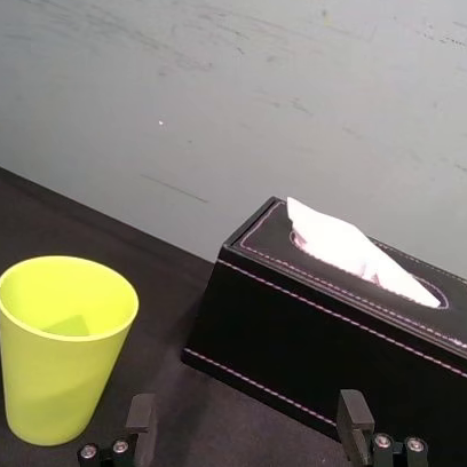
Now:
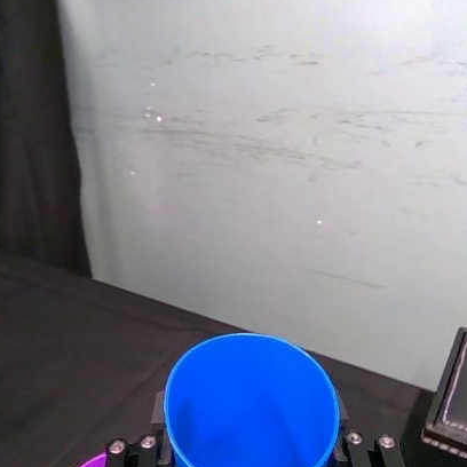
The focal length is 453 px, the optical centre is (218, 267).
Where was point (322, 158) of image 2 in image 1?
[176, 52]
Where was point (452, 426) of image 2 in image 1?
[247, 249]
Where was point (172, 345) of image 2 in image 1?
out of view
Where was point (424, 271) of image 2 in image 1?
[249, 191]
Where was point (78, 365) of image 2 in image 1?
out of view
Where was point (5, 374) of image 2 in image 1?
out of view
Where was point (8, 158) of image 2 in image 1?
out of view
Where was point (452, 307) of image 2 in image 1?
hidden
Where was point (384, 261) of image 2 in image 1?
[215, 175]
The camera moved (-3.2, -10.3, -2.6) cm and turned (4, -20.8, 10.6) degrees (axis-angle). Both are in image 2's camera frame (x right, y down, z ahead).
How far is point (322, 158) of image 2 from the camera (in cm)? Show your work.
Match in image 1: (176, 52)
Lens distortion: small
With the camera's turn undone = (176, 52) rotated by (-4, 20.8, -10.6) degrees = (305, 82)
Disparity in y = 82 - 158 = -76 px
Pixels from centre = 82 - 267 = -185 px
Depth = (focal length * move down - pixels from centre * move ahead) / disparity = (453 * (-10.3) - (-185) * (-2.6)) / (-76) = (-4665.9 - 481) / (-76) = -5146.9 / (-76) = 67.7 cm
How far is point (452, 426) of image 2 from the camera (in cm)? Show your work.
Match in image 1: (247, 249)
Lens distortion: small
With the camera's turn undone = (247, 249) rotated by (-4, 20.8, -10.6) degrees = (422, 259)
Disparity in y = 259 - 426 = -167 px
Pixels from centre = 259 - 267 = -8 px
Depth = (focal length * move down - pixels from centre * move ahead) / disparity = (453 * (-10.3) - (-8) * (-2.6)) / (-167) = (-4665.9 - 20.8) / (-167) = -4686.7 / (-167) = 28.1 cm
